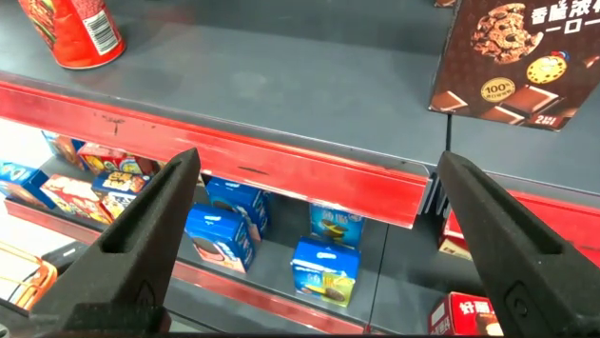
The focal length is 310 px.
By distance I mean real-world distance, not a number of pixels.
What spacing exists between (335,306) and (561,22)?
0.479 m

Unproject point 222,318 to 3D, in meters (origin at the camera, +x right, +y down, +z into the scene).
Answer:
(-0.151, 0.289, 0.596)

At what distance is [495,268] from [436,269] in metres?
0.522

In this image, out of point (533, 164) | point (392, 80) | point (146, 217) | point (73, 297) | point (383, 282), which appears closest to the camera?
point (73, 297)

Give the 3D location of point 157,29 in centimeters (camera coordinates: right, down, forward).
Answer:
(-16.7, -16.2, 35.9)

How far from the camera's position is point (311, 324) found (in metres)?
0.542

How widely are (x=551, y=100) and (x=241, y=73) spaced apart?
23.7 cm

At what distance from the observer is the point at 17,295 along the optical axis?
39.15 inches

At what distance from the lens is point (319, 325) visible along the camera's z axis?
53.5 centimetres

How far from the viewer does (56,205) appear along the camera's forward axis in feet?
2.299

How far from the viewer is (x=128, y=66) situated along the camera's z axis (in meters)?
0.306

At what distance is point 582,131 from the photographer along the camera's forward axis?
207 mm

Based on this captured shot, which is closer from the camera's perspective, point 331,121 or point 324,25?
point 331,121

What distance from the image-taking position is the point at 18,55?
1.079 ft

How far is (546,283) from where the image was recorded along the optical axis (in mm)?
68

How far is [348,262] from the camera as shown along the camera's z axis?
1.470ft

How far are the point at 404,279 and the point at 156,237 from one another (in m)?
0.542

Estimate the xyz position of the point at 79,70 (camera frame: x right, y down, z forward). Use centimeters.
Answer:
(-21.8, -9.7, 30.3)

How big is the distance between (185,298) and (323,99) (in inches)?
21.63

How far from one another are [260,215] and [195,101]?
1.082ft

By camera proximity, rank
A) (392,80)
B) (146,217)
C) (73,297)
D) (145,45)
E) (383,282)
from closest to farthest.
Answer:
(73,297)
(146,217)
(392,80)
(145,45)
(383,282)

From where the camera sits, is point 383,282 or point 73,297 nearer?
point 73,297
